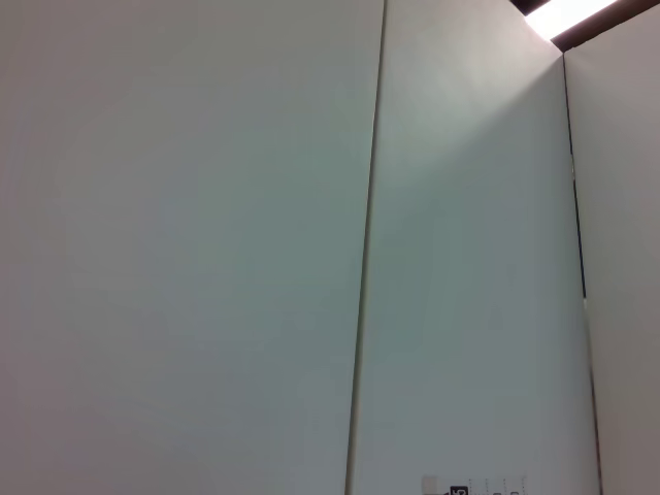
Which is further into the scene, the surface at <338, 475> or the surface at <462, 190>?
the surface at <462, 190>
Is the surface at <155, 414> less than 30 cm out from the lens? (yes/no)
no
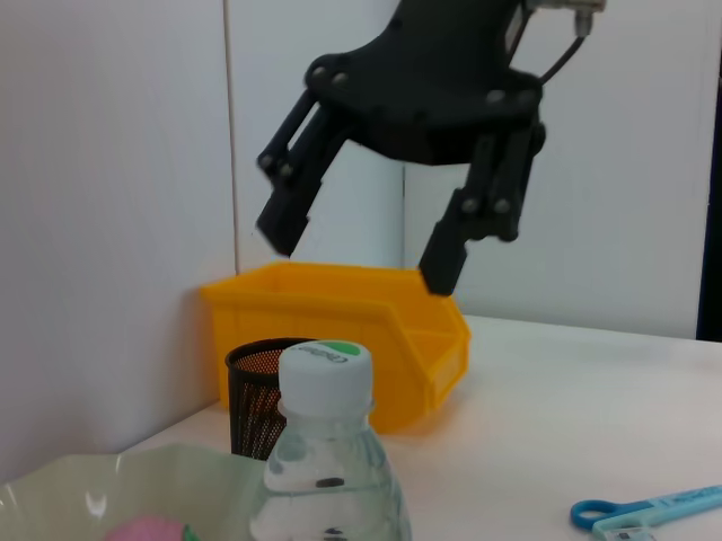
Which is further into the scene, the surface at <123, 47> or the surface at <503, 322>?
the surface at <503, 322>
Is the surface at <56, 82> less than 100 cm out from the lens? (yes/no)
yes
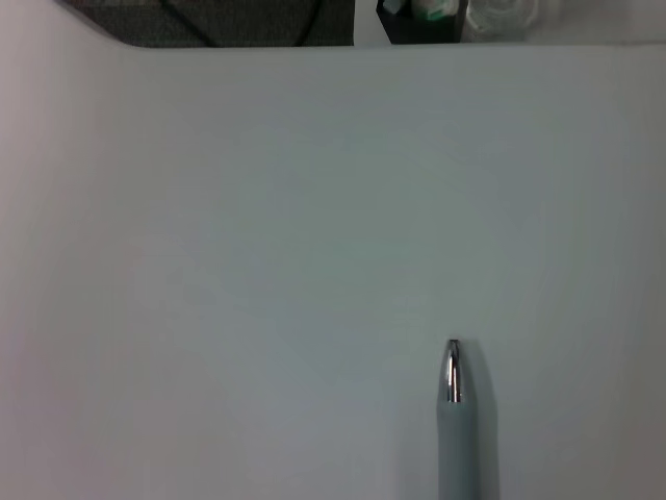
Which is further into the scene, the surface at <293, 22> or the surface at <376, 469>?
the surface at <293, 22>
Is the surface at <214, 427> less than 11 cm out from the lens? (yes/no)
no
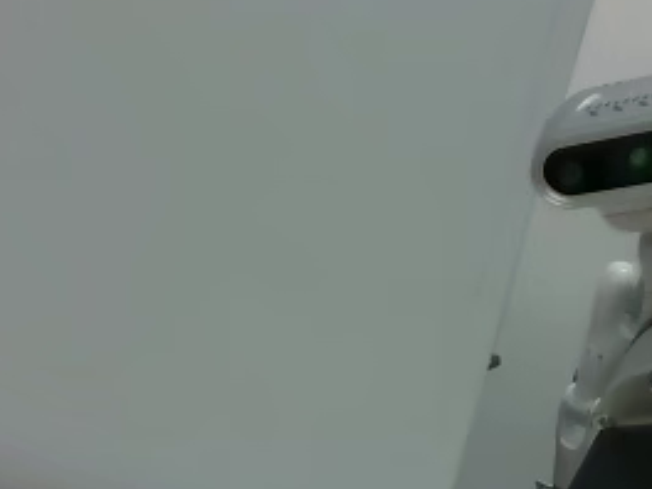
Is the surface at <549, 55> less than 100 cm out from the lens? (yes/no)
yes
